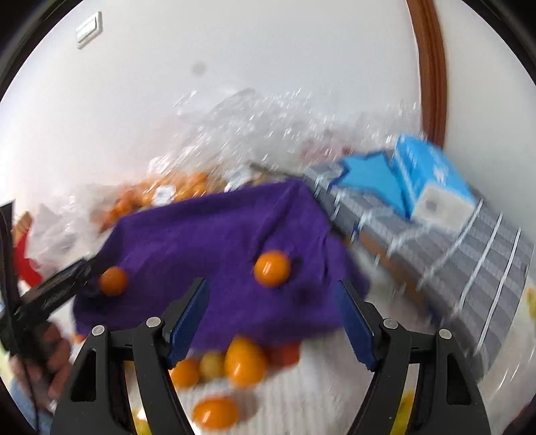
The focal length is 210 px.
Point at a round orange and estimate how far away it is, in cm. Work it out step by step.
Position in the image: (272, 266)
Opposite edges: (253, 269), (290, 269)
Apparent span = 290 - 253 = 37 px
Real span: about 3.5 cm
Distance = focal length * real span / apparent span = 210 * 3.5 / 37 = 19.9 cm
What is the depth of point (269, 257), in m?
0.196
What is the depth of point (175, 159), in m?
0.388
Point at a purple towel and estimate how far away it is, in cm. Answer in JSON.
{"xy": [213, 237], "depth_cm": 27.4}
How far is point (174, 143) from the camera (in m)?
0.390
